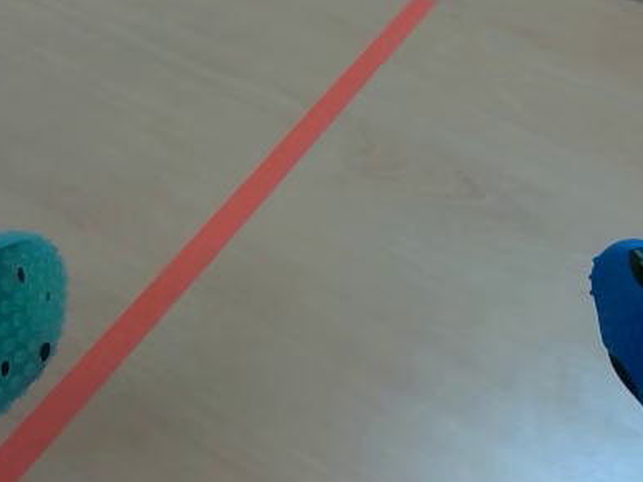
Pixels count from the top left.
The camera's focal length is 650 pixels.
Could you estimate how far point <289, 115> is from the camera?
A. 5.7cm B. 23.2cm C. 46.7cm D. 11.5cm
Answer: C.
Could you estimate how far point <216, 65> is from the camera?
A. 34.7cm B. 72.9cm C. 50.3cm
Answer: C.
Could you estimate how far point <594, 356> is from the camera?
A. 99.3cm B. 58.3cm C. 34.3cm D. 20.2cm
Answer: C.
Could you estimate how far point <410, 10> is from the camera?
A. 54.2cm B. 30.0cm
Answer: A.
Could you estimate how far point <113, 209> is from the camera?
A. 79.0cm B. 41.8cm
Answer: B.
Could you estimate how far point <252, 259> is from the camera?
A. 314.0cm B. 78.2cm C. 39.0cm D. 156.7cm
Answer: C.
